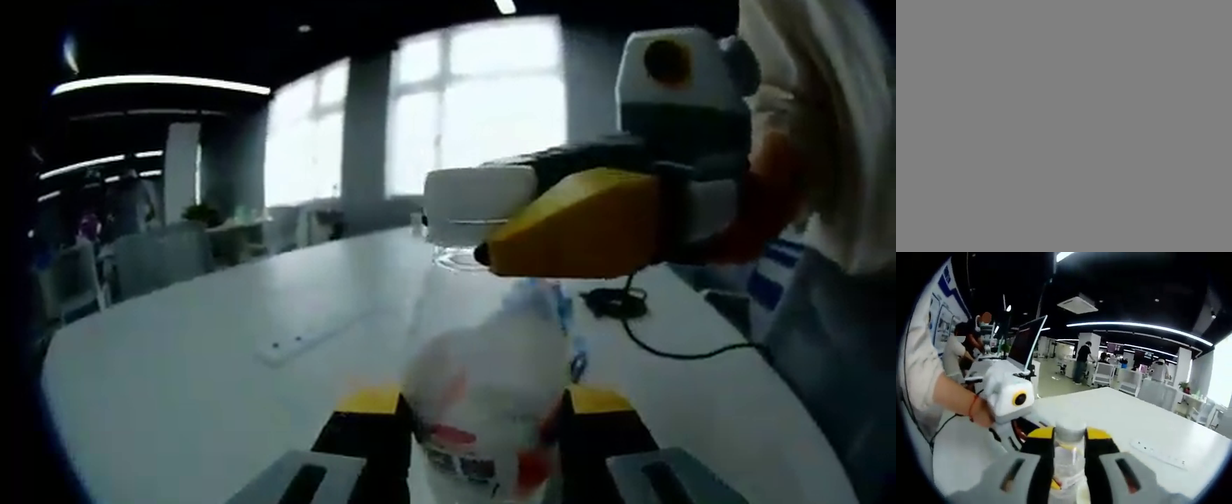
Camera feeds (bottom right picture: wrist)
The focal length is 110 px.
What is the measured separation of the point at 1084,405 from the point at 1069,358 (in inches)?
159.46

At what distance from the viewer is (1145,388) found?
1001 mm

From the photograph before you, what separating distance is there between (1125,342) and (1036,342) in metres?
6.005

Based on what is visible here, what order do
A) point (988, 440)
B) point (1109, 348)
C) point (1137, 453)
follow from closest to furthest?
1. point (988, 440)
2. point (1137, 453)
3. point (1109, 348)

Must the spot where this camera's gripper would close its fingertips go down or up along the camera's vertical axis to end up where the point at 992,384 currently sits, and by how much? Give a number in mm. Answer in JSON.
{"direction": "up", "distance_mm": 48}

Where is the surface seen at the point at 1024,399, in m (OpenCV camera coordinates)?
(-0.068, 0.030, 0.156)

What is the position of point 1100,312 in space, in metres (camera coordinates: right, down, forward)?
(1.155, -2.418, 3.308)

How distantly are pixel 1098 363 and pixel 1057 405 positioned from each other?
2.378 metres

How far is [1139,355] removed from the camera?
2641 mm

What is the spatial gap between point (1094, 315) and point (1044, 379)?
3123 mm

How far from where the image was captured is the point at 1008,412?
0.136 metres

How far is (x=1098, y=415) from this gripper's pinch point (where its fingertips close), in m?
0.379

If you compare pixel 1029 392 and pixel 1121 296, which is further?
pixel 1121 296

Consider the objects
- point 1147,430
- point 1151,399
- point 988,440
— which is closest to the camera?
point 988,440

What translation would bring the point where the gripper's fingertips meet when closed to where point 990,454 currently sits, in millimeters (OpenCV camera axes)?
(-202, 127, 39)

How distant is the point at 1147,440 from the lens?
0.293m

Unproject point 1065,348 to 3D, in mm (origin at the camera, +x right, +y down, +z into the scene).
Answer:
(-183, -1593, 5516)

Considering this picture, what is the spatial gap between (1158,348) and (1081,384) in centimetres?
458.1

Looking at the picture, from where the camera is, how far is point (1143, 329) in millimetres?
3501

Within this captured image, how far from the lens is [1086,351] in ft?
11.428

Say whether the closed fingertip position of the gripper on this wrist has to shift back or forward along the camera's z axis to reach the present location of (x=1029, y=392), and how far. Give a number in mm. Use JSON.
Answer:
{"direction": "forward", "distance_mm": 33}

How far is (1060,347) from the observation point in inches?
218.23

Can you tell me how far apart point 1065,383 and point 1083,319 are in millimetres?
3028

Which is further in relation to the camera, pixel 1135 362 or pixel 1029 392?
pixel 1135 362

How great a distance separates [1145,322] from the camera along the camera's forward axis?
2.719m

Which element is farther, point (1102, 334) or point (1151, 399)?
point (1102, 334)

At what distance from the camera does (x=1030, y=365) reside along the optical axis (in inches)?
22.21
